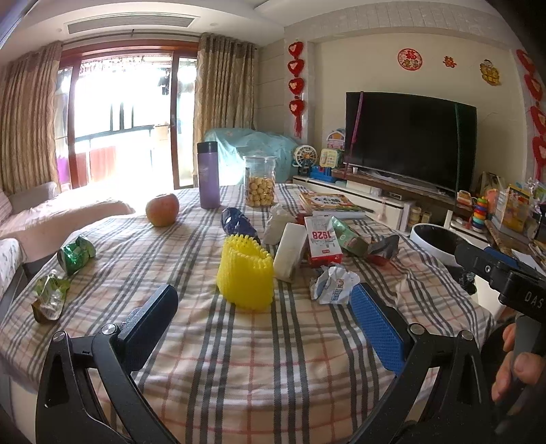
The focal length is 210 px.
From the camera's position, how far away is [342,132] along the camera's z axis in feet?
6.229

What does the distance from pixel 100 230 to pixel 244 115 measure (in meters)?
2.769

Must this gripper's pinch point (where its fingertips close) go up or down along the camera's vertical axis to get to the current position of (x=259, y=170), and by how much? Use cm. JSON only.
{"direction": "up", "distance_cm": 19.4}

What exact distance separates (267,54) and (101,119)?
297.0 cm

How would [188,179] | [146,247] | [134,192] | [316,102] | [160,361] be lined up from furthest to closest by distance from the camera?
[134,192]
[188,179]
[316,102]
[146,247]
[160,361]

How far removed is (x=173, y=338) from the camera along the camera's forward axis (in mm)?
202

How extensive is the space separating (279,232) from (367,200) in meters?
1.430

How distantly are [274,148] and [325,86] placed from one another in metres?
0.957

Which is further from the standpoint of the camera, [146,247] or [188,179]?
[188,179]

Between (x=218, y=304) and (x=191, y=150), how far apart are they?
8.432ft

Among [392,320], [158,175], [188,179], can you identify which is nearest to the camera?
[392,320]

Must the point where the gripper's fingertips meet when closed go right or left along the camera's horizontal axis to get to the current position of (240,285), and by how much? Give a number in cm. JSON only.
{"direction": "left", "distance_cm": 2.6}

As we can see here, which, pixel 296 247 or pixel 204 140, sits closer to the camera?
pixel 296 247

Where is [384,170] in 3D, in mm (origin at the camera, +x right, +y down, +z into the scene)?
(1054, -465, 1558)

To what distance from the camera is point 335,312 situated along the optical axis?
0.814ft

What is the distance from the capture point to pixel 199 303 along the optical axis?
0.260 meters

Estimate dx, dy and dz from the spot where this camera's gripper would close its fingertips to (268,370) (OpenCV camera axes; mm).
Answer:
(6, 111, 44)

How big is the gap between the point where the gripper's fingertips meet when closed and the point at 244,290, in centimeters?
12.6

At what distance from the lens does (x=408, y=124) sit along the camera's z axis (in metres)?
1.242

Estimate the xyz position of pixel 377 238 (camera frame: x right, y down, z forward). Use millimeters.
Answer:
(255, 29, 416)

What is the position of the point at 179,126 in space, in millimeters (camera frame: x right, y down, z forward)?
(-1097, -1295, 2411)

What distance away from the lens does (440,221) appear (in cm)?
126.7

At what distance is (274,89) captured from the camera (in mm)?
2487

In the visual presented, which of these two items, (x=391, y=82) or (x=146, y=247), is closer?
(x=146, y=247)

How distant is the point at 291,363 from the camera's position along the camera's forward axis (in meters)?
0.182

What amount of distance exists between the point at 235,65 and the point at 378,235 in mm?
2971

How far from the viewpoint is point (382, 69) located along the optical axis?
4.453 ft
